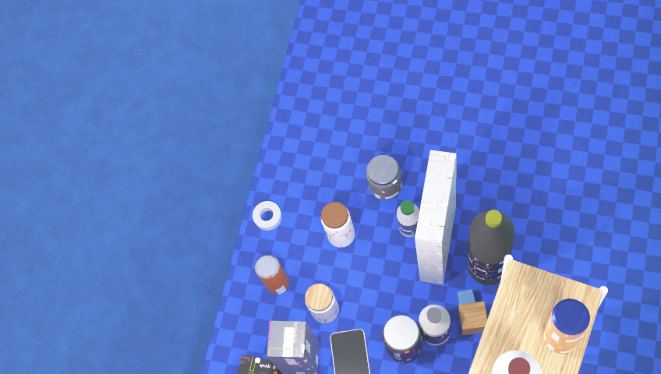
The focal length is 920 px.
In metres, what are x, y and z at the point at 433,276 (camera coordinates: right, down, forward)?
(0.220, 0.191, 1.962)

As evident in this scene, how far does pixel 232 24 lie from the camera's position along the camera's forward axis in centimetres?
331.6

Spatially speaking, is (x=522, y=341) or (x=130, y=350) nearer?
(x=522, y=341)

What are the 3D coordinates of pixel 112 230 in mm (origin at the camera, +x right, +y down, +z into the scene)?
(-730, 145, 3068)

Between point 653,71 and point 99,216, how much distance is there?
1.846 m

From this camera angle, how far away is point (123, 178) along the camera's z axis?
313.6 cm

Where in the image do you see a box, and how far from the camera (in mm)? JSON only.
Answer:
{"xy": [436, 216], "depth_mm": 1760}

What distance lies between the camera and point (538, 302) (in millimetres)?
1441

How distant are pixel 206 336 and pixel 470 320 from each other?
120.3 cm

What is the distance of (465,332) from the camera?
1940mm

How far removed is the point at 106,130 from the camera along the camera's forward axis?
10.550ft

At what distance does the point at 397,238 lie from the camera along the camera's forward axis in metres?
2.063

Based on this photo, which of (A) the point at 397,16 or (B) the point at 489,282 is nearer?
(B) the point at 489,282

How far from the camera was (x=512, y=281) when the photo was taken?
4.786ft

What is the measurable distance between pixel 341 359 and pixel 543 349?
64.3cm

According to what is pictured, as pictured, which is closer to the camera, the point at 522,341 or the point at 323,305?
the point at 522,341

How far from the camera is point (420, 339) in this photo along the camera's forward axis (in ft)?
6.121

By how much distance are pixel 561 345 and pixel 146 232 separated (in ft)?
6.385

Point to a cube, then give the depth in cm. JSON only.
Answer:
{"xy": [472, 317], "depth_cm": 191.9}
